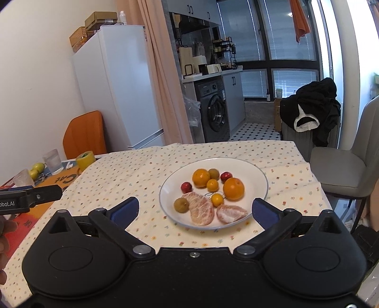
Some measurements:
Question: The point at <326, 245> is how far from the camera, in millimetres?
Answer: 48 millimetres.

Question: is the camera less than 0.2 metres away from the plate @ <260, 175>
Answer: No.

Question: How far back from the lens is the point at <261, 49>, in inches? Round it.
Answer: 88 inches.

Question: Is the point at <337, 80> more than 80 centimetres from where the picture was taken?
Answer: Yes.

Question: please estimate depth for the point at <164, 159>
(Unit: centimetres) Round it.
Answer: 56 centimetres.

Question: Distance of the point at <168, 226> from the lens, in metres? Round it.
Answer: 0.30 metres.

